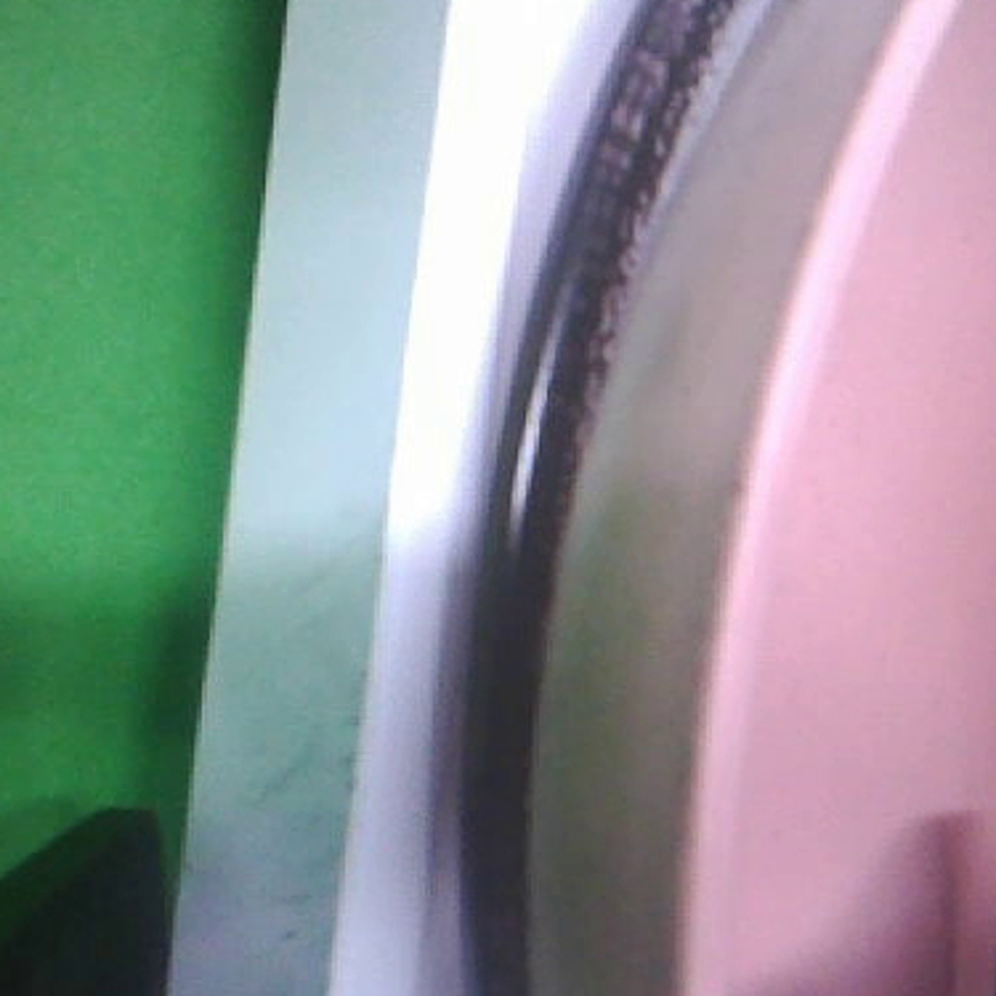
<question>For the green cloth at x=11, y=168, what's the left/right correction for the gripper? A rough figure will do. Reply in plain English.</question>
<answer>That's 56 millimeters left.</answer>
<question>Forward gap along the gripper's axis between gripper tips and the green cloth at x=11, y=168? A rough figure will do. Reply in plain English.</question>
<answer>The green cloth at x=11, y=168 is 32 millimeters ahead.</answer>
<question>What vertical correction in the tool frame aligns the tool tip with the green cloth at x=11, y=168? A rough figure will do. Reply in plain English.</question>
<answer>Around 62 millimeters up, I think.</answer>
